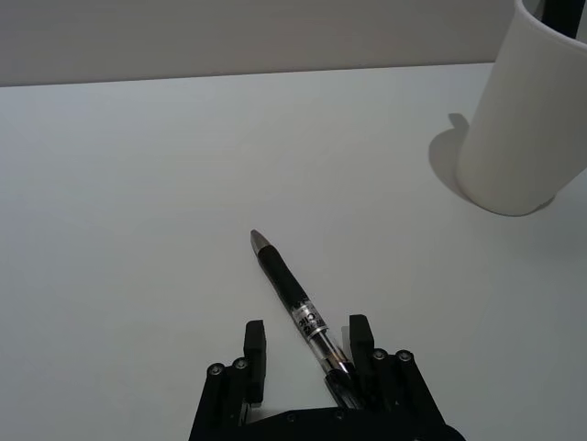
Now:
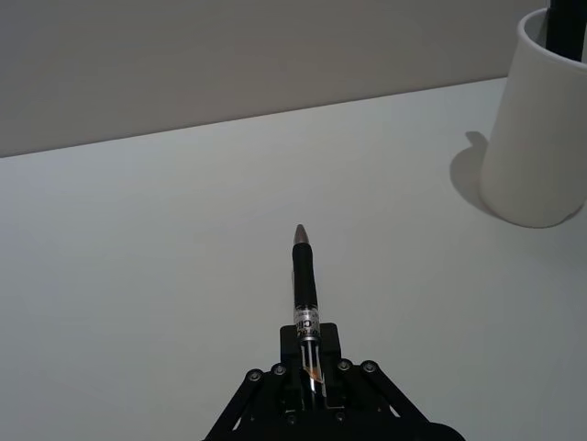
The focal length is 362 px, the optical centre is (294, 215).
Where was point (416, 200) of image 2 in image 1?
[392, 180]
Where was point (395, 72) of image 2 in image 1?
[380, 44]
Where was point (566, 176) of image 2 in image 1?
[547, 164]
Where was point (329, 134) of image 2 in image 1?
[305, 104]
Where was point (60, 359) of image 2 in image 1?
out of view
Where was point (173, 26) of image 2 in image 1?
out of view
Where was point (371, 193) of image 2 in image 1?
[345, 169]
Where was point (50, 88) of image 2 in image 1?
out of view
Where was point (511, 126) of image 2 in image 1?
[497, 106]
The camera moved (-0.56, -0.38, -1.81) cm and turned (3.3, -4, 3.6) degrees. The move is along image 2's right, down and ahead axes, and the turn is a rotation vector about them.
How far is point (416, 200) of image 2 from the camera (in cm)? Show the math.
Same point in image 1: (392, 180)
Lens distortion: small
Without the rotation = (392, 180) rotated by (-3.3, 4, -3.6) degrees = (417, 193)
Parallax in y = 193 - 200 = -7 px, too small to triangulate
Estimated depth ≈ 26.0 cm
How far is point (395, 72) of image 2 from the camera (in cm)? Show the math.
Same point in image 1: (380, 44)
Lens distortion: small
Without the rotation = (380, 44) rotated by (-3.3, 4, -3.6) degrees = (394, 60)
Parallax in y = 60 - 72 = -12 px
Pixels from centre = 60 - 215 = -155 px
Depth = (focal length * move down - pixels from centre * move ahead) / parallax = (362 * (-0.38) - (-155) * (-1.81)) / (-12) = (-137.56 - 280.55) / (-12) = -418.11 / (-12) = 34.8 cm
